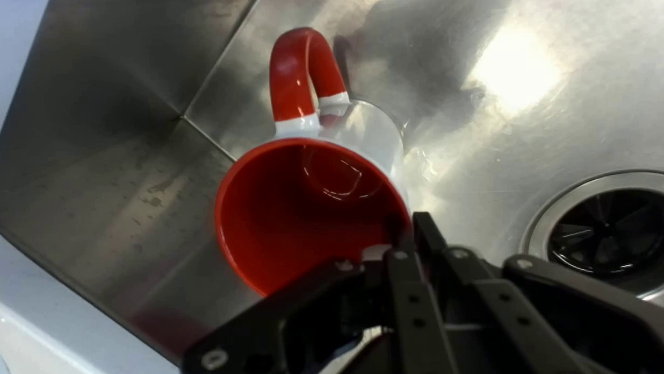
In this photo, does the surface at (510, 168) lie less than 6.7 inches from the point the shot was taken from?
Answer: no
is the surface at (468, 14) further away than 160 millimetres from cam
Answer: yes
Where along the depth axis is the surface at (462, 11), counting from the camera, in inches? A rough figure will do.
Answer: Estimated at 9 inches.
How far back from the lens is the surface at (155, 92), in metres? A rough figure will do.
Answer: 0.22 metres or so.
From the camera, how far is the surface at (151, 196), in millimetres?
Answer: Roughly 213 millimetres.
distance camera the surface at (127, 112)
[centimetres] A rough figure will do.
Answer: Looks like 20 centimetres.
